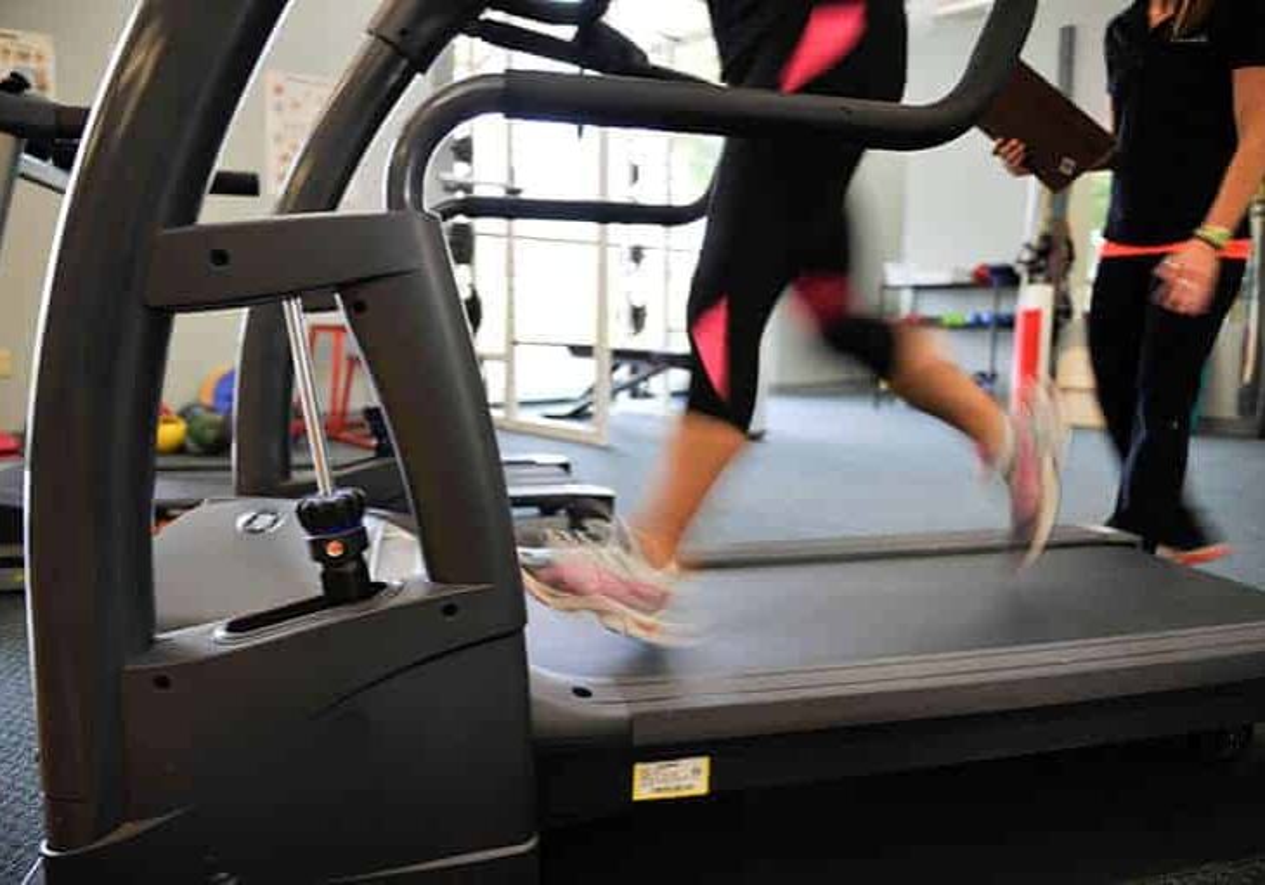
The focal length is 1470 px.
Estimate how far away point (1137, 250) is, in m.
3.74
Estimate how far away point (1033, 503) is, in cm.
350.8
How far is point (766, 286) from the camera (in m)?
3.02
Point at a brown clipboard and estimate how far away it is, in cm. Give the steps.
Location: (1049, 130)
Endpoints: (1002, 92), (1099, 168)
Size in the image = √((1099 − 1002)² + (168 − 92)²) = 123 px
Real size ≈ 31.0 cm
Depth = focal length × real size ÷ size in the image = 1470 × 31.0 ÷ 123 = 370.5 cm
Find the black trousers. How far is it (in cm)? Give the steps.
Location: (1153, 395)
Endpoints: (1146, 257), (1163, 544)
Size in the image = √((1163 − 1146)² + (544 − 257)²) = 288 px
Real size ≈ 73.8 cm
Depth = focal length × real size ÷ size in the image = 1470 × 73.8 ÷ 288 = 376.7 cm
